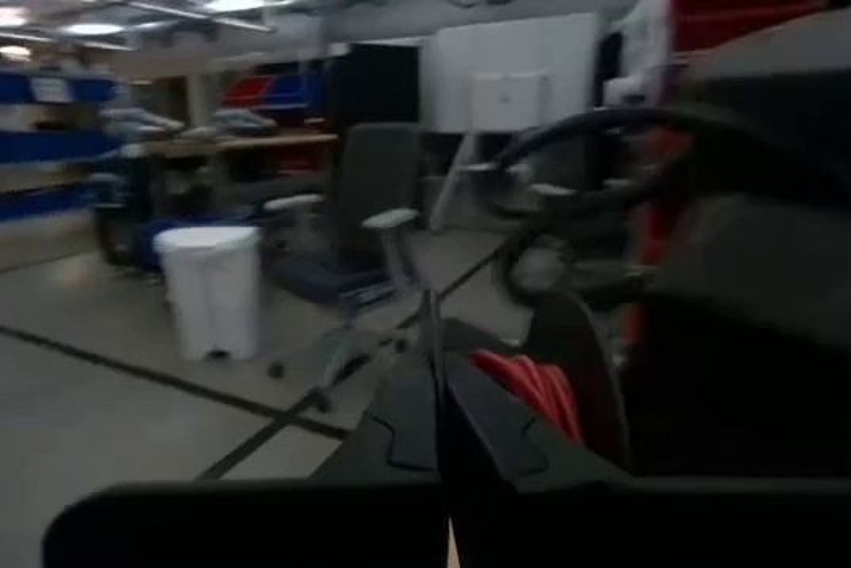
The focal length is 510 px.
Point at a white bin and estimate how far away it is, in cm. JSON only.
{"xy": [208, 254], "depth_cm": 229.0}
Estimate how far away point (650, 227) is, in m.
1.694
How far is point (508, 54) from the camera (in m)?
4.414
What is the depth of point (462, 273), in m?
3.645
